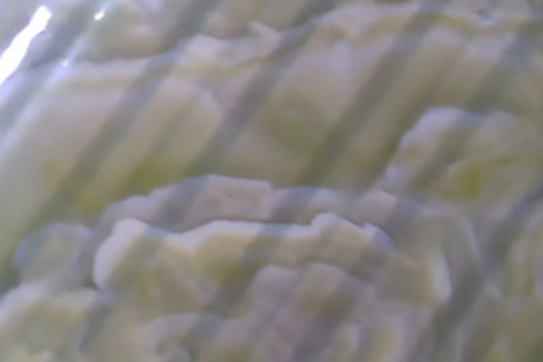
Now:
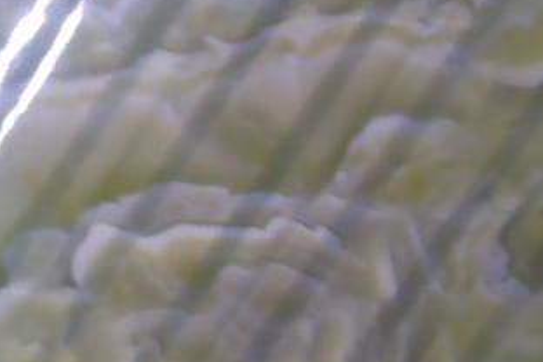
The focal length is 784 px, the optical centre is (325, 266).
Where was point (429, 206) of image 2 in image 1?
[486, 203]
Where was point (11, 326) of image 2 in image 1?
[19, 332]
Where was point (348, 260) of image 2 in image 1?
[399, 260]
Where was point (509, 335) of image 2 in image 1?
out of view
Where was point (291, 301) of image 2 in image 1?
[337, 305]
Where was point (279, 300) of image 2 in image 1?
[323, 303]
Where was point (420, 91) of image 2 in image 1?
[476, 84]
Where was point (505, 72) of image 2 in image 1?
out of view
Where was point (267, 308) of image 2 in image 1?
[310, 313]
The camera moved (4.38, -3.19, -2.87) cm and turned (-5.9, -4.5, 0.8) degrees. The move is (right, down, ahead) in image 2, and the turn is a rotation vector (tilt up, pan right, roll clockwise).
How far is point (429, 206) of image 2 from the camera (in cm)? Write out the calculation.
In image 1: (486, 203)
Lens distortion: small
Without the rotation = (486, 203) rotated by (5.9, 4.5, -0.8) degrees = (553, 116)
Disparity in x = 553 - 429 = 124 px
Pixels from centre = 553 - 325 = 228 px
Depth = (focal length * move right - pixels from centre * move ahead) / disparity = (784 * 4.38 - 228 * (-2.87)) / 124 = (3433.92 - (-654.36)) / 124 = 4088.28 / 124 = 33.0 cm
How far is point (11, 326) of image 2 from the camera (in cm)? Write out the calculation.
In image 1: (19, 332)
Lens distortion: small
Without the rotation = (19, 332) rotated by (5.9, 4.5, -0.8) degrees = (89, 254)
Disparity in x = 89 - 11 = 78 px
Pixels from centre = 89 - 325 = -236 px
Depth = (focal length * move right - pixels from centre * move ahead) / disparity = (784 * 4.38 - (-236) * (-2.87)) / 78 = (3433.92 - 677.32) / 78 = 2756.6 / 78 = 35.3 cm
